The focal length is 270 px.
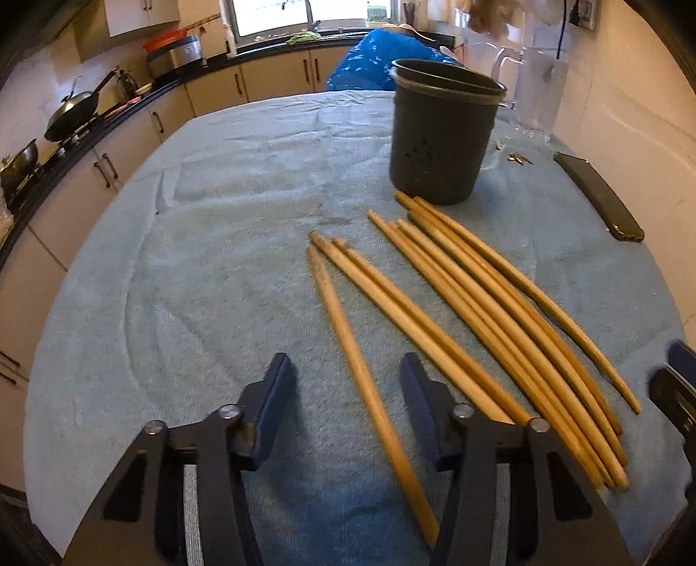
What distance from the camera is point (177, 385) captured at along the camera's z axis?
0.122 meters

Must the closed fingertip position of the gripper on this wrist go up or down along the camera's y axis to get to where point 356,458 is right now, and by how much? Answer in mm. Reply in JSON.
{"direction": "down", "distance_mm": 41}

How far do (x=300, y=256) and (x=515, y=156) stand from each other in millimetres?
284

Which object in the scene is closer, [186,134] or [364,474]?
[364,474]

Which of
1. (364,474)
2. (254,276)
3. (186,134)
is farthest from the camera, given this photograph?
(186,134)

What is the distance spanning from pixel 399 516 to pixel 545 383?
9.9 cm

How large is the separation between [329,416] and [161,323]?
123 mm

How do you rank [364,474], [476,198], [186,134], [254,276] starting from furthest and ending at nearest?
1. [186,134]
2. [476,198]
3. [254,276]
4. [364,474]

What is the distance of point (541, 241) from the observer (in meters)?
0.170

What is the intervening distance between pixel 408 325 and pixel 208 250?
0.148 m

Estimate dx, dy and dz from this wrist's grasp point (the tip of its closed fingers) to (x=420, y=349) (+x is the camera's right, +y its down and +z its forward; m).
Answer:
(0.038, -0.005, 0.000)

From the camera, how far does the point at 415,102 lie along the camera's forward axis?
136 millimetres

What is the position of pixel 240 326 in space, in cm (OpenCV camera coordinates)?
(-6.0, 2.1, 14.2)

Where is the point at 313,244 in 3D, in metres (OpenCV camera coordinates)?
(-0.021, -0.030, 0.173)

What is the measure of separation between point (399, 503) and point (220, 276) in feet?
0.543

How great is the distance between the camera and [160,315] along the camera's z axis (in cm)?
14.7

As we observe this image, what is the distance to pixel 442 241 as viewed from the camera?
0.164 metres

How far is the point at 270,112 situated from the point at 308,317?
1.204ft

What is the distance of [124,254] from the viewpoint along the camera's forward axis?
185 millimetres

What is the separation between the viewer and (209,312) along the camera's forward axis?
5.83 inches

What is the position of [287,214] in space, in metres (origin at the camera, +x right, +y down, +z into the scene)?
(-0.044, -0.057, 0.192)

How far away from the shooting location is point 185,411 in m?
0.114

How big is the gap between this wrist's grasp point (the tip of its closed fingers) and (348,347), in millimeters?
7

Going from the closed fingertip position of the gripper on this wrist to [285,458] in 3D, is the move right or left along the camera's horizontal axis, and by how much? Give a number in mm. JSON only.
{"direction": "left", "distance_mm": 28}

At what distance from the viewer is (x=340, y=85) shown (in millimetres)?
518

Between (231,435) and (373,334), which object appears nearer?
(231,435)

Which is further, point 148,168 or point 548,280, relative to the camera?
point 148,168
